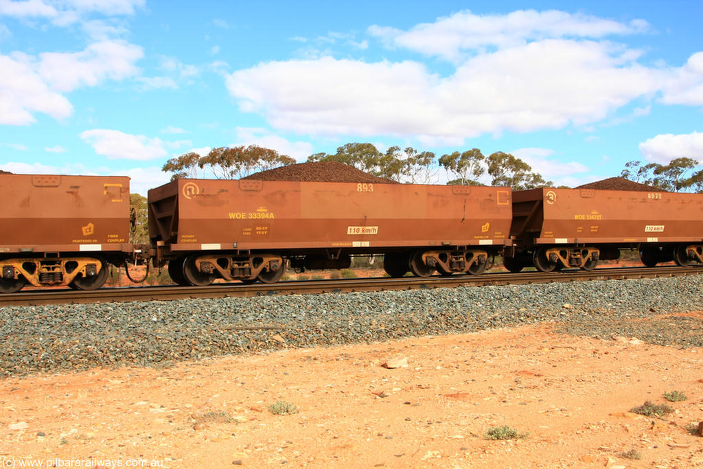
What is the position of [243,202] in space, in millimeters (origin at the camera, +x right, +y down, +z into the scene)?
(-2686, -801, 13625)

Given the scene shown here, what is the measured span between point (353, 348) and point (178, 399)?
9.95ft

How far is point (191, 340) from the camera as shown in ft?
25.2

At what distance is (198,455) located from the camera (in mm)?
4207

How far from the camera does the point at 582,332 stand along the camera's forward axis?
8.84 m

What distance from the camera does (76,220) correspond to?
483 inches

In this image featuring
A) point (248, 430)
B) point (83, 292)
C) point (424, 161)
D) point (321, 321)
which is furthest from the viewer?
point (424, 161)

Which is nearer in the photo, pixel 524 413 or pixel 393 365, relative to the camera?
pixel 524 413

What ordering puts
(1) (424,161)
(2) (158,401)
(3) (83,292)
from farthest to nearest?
(1) (424,161), (3) (83,292), (2) (158,401)

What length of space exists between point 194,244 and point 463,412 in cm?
950

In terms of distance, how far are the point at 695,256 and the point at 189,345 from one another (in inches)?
801

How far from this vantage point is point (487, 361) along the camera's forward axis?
710 centimetres

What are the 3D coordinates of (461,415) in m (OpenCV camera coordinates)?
(1.01, 1.68, 5.07)

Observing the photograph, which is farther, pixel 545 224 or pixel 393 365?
pixel 545 224

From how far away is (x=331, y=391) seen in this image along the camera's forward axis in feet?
19.6

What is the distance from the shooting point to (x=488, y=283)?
14.4 metres

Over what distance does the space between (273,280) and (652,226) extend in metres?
13.7

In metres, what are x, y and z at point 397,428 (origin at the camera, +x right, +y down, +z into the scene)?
(0.40, 1.69, 4.80)

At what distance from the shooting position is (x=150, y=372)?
6.70 m

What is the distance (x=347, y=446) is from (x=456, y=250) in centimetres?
1202

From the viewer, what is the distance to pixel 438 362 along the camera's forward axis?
7113mm

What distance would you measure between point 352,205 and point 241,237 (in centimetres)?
305
